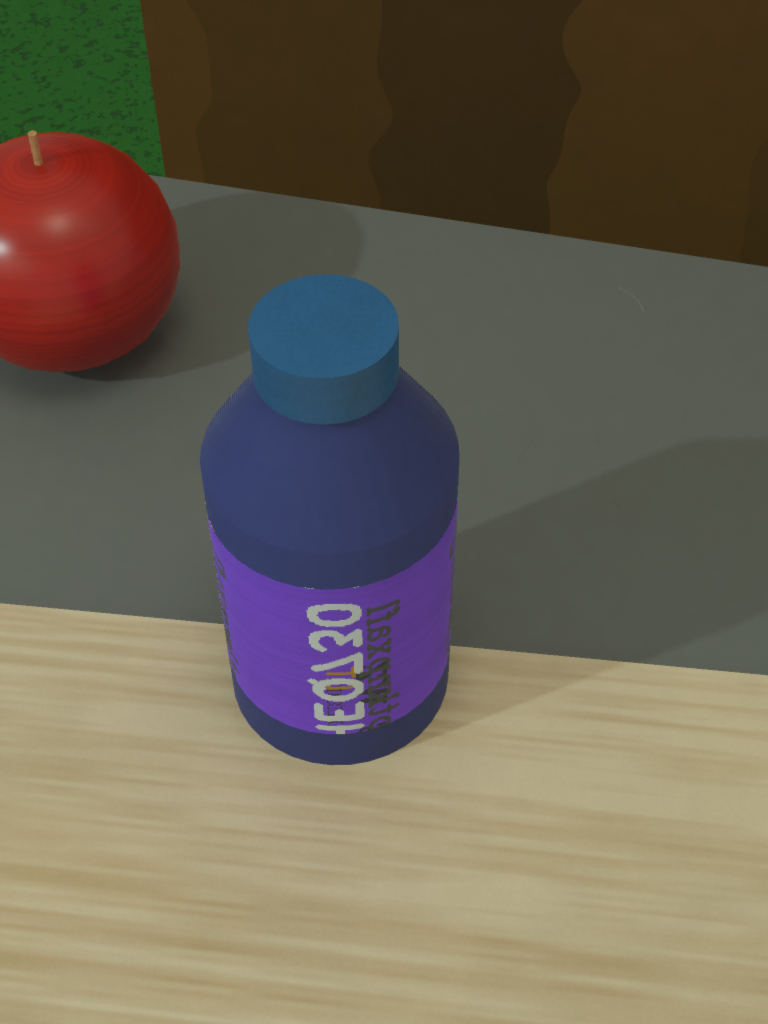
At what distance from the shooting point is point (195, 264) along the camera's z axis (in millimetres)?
499

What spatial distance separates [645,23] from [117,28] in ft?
4.40

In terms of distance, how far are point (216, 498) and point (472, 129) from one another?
18.40 inches

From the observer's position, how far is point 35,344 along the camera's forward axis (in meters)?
0.43

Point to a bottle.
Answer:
(333, 527)

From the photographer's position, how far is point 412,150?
2.479 ft

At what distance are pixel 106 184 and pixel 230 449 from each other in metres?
0.15

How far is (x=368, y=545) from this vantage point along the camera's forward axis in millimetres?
308

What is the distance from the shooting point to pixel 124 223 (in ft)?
1.40

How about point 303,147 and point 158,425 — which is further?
point 303,147

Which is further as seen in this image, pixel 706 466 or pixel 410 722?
pixel 706 466

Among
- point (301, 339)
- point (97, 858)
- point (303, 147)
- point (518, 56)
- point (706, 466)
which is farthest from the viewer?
point (303, 147)

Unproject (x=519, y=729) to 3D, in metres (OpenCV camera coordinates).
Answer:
(0.035, 0.055, 0.380)

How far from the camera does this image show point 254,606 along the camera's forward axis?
33.2cm

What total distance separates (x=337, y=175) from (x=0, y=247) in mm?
384

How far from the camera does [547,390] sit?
0.46 m

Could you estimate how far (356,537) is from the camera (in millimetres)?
307

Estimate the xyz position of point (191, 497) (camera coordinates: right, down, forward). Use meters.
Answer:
(-0.056, -0.004, 0.434)
